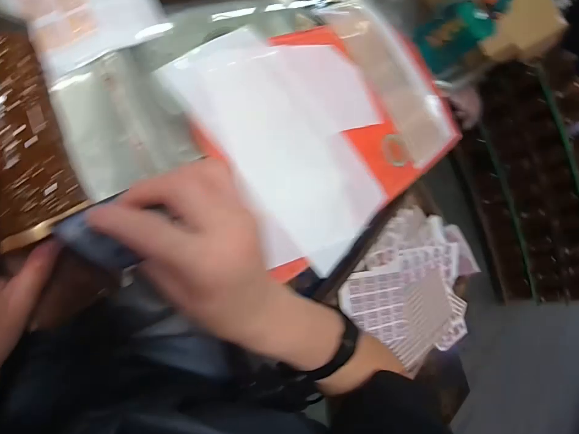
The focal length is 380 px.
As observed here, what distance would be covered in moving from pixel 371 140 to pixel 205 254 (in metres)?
0.383

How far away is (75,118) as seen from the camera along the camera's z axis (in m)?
0.324

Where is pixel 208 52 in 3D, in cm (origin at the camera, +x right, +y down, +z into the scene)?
(-9.3, -19.8, 41.8)

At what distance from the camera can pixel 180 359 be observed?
0.397 meters

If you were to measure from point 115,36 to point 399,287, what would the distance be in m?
0.824

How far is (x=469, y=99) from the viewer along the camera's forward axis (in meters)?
1.145

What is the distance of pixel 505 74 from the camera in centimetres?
133.8

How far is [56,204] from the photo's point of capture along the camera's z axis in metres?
0.212

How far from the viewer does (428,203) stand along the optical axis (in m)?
1.022

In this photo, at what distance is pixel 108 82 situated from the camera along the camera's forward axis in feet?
1.149

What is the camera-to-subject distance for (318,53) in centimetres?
49.2

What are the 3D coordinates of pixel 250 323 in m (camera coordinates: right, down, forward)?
(-0.023, 0.068, 0.232)

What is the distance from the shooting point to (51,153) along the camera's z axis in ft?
0.733

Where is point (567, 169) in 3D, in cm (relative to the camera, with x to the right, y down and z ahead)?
(124.6, -15.2, 131.9)
